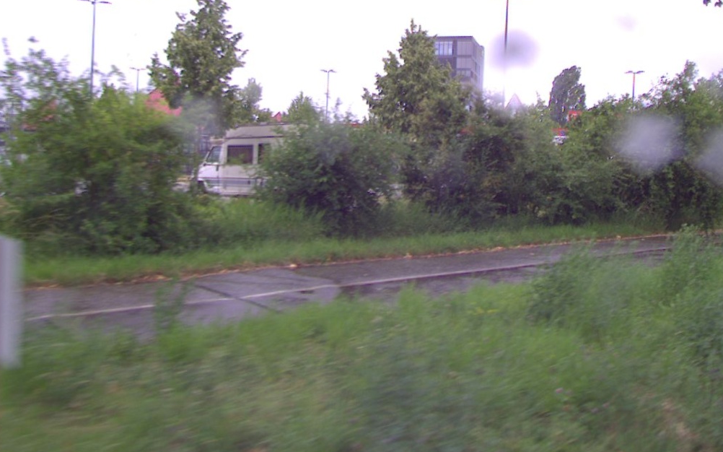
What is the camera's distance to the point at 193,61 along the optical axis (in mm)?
18889

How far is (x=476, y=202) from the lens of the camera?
48.3 ft

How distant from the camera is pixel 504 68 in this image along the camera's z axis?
43.7 meters

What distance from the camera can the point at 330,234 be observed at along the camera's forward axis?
42.9 ft

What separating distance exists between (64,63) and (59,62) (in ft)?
0.25

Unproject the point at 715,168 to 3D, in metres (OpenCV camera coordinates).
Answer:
(8.76, -1.36, 17.27)

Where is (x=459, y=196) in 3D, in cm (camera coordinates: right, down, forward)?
(206, -61, 1486)

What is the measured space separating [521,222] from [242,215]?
22.2 feet

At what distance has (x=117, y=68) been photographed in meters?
10.6

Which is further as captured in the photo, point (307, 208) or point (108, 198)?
point (307, 208)

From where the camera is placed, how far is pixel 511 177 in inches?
646

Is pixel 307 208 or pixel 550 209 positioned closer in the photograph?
pixel 307 208

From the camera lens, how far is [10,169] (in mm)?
10873

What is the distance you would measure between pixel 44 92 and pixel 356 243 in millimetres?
5293

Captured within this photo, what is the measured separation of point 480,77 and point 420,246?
4789 millimetres

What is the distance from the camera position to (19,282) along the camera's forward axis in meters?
8.65

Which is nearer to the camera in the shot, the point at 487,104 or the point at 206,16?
the point at 487,104

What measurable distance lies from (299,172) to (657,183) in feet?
30.7

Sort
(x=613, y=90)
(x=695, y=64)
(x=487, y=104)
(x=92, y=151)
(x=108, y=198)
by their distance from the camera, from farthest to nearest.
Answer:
1. (x=613, y=90)
2. (x=695, y=64)
3. (x=487, y=104)
4. (x=108, y=198)
5. (x=92, y=151)

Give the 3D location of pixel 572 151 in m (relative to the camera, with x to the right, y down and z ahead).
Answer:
(5.74, -1.93, 19.13)

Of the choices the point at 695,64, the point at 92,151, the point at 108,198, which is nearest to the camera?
the point at 92,151

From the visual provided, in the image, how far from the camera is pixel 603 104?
65.3 feet

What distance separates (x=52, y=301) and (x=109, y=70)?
4.58 metres
